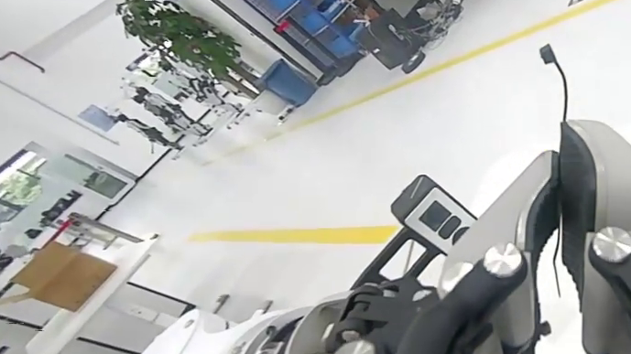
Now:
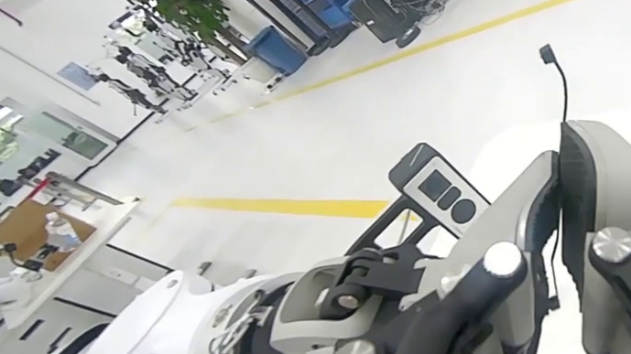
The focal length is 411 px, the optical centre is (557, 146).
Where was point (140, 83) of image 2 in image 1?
[157, 121]
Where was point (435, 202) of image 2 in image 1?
[436, 232]
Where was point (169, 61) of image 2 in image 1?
[185, 99]
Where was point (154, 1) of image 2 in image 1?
[169, 42]
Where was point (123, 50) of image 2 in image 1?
[140, 91]
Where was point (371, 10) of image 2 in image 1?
[376, 38]
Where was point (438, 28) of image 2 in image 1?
[442, 53]
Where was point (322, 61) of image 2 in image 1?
[332, 91]
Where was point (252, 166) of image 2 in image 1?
[266, 196]
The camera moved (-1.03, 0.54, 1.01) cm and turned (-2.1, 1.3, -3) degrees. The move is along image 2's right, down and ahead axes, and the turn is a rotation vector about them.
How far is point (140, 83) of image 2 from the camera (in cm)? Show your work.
Same point in image 1: (157, 121)
Lens distortion: small
Corrected for the turn = (157, 121) rotated by (2.1, -1.3, 3) degrees = (139, 83)
Disparity in x = 139 - 140 = -1 px, too small to triangulate
Estimated depth ≈ 538.1 cm
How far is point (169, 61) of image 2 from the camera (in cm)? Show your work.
Same point in image 1: (185, 99)
Lens distortion: small
Corrected for the turn = (185, 99) rotated by (2.1, -1.3, 3) degrees = (169, 62)
Disparity in y = 62 - 61 = 1 px, too small to triangulate
Estimated depth ≈ 520.4 cm
